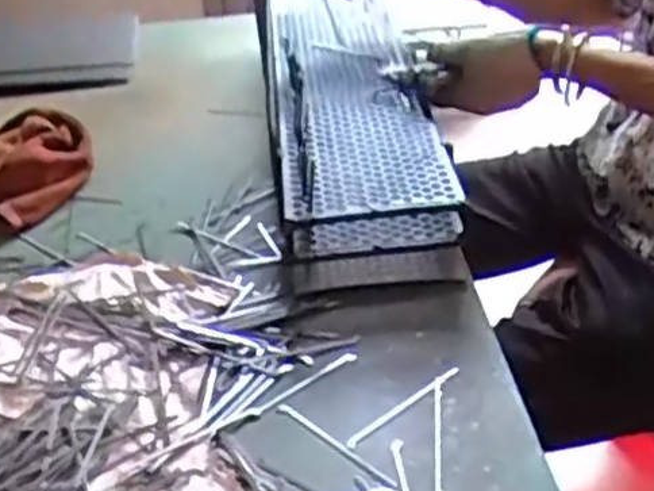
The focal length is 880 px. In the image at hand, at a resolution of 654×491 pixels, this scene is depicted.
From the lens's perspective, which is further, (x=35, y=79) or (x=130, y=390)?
(x=35, y=79)

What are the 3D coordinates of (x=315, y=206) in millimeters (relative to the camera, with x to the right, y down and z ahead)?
(-10, -33, 736)

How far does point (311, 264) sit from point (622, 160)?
345mm

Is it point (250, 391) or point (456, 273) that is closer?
point (250, 391)

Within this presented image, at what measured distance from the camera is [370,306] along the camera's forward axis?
2.417 feet

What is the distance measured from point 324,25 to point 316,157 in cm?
27.8

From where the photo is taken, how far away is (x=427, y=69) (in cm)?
86.6

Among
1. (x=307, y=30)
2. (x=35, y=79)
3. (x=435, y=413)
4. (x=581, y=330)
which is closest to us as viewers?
(x=435, y=413)

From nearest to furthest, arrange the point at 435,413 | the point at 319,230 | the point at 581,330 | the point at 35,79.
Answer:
the point at 435,413 → the point at 319,230 → the point at 581,330 → the point at 35,79

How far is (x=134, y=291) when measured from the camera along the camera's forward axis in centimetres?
76.0

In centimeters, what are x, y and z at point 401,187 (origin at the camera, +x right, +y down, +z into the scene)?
(6.3, -4.9, 73.9)

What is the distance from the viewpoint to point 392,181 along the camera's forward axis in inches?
29.57

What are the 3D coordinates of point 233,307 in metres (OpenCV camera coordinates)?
(-0.079, 0.052, 0.737)

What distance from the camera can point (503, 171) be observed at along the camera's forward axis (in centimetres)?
105.2

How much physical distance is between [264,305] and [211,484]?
0.192 meters

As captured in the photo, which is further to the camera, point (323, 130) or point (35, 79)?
point (35, 79)

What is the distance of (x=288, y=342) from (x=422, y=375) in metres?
0.109

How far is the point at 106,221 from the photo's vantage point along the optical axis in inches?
33.99

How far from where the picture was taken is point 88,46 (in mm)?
1417

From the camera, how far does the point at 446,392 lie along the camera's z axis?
646mm

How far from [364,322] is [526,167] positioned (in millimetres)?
437

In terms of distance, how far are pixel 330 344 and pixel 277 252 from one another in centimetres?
13.9

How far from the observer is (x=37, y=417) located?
0.641m
